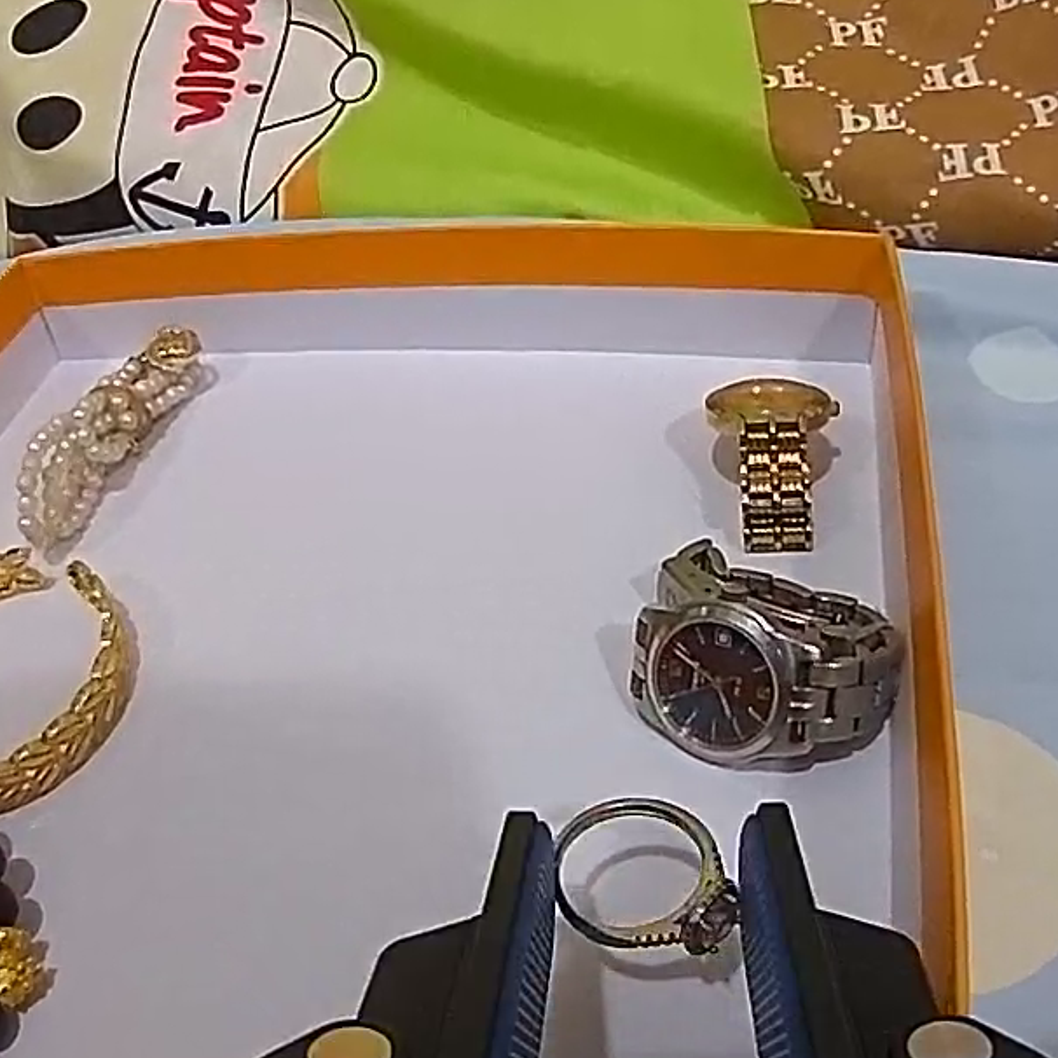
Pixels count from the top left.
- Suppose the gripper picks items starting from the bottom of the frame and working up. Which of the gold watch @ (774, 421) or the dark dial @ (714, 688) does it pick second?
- the gold watch
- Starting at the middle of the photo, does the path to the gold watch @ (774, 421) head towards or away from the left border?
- away from
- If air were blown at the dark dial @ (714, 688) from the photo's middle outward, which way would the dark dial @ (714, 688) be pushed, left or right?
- right
